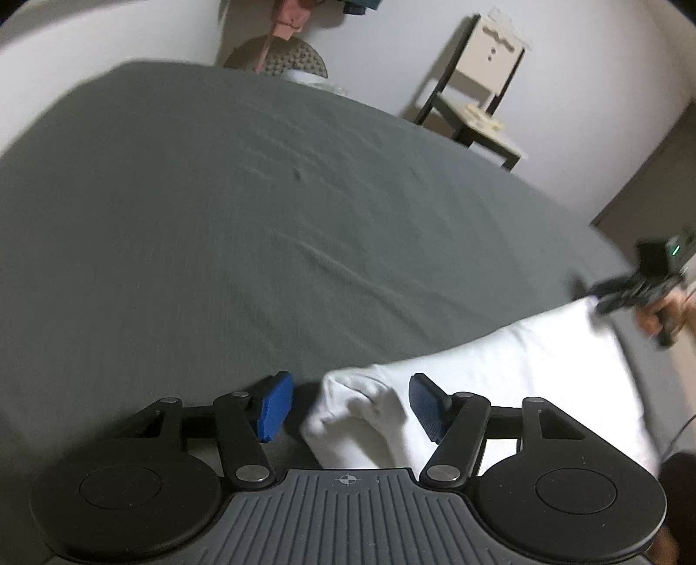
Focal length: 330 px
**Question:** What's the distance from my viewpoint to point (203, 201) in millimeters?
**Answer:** Close to 200 millimetres.

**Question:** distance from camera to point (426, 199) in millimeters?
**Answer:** Depth: 334 millimetres.

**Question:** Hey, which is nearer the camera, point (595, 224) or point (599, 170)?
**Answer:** Point (599, 170) is nearer the lens.

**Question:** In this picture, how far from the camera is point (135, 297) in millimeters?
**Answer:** Somewhere near 144 millimetres.

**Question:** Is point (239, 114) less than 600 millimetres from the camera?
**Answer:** yes

